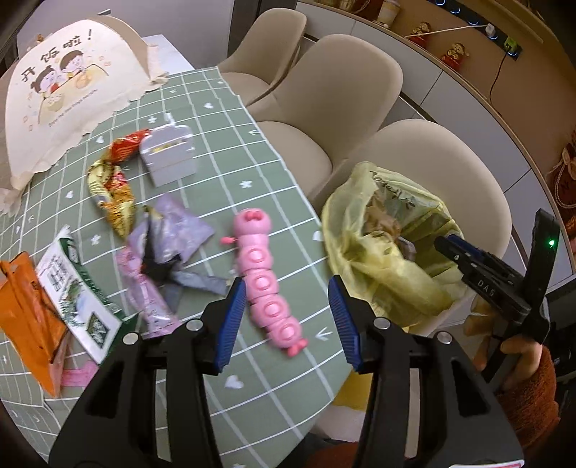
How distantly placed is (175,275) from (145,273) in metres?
0.032

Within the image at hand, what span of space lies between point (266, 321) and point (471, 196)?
1.273 ft

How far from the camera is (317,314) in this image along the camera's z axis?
20.9 centimetres

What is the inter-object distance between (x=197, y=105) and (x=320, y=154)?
0.591 metres

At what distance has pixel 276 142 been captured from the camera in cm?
80.6

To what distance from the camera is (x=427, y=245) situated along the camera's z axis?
1.158 feet

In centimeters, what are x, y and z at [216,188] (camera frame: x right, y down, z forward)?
(-8.2, -4.9, 25.0)

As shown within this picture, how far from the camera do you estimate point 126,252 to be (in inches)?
7.22

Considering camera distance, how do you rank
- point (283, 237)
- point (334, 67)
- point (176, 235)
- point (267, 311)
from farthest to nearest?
point (334, 67) > point (283, 237) > point (176, 235) > point (267, 311)

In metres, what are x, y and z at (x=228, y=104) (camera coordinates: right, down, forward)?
(-0.101, -0.219, 0.333)

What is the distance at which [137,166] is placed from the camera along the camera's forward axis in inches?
9.43

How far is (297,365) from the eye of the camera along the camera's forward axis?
7.10 inches

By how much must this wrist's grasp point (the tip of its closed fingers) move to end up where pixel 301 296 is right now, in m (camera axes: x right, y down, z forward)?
(0.016, 0.033, 0.084)

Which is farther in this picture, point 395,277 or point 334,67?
point 334,67

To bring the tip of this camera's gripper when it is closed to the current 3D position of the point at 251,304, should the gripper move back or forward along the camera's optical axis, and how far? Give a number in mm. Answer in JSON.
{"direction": "forward", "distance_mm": 61}

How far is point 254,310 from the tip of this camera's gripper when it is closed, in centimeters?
7.0

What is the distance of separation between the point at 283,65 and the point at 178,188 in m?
0.943

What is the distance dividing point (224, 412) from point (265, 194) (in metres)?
0.240

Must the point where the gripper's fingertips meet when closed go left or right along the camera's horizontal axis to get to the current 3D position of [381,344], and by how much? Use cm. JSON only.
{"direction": "right", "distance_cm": 3.5}

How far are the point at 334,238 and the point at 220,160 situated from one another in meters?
0.174

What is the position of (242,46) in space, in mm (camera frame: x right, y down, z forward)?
(-246, -1040, 913)

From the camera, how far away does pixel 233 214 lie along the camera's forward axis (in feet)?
0.783

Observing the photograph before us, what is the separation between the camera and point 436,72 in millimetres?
452

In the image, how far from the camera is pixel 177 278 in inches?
6.88

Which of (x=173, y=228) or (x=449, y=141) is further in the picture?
(x=449, y=141)

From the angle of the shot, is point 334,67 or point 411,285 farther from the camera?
point 334,67

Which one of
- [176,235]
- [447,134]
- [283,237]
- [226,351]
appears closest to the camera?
[226,351]
